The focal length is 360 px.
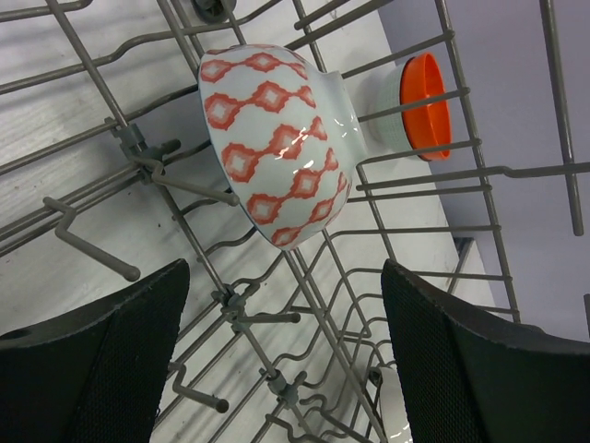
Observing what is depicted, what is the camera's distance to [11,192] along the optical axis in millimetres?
172

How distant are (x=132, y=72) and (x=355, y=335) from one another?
305 millimetres

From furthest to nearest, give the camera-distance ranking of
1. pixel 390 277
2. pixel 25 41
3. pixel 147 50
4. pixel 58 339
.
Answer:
1. pixel 147 50
2. pixel 25 41
3. pixel 390 277
4. pixel 58 339

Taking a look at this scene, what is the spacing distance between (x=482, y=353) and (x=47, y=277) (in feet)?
0.655

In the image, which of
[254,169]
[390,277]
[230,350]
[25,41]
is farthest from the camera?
[230,350]

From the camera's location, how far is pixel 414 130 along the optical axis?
0.355 metres

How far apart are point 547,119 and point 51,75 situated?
53.5 centimetres

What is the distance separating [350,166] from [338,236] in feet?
0.599

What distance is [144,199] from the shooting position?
22.0cm

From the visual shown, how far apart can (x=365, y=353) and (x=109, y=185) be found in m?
0.308

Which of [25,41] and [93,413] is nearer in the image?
[93,413]

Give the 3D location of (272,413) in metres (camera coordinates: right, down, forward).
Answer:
(-0.023, 0.152, 0.288)

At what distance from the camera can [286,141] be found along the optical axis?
0.155 m

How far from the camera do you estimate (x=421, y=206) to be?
0.513 m

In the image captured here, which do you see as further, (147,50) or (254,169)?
(147,50)

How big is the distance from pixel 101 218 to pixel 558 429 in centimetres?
21.5

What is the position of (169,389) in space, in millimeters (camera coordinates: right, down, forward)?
(-84, 105, 227)

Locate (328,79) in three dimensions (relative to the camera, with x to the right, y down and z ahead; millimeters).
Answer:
(14, -73, 180)

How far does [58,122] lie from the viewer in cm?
18.8

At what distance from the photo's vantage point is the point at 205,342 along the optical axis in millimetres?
249

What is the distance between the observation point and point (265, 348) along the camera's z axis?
289mm

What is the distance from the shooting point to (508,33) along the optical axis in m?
0.427

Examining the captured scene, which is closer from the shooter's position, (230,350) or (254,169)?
(254,169)
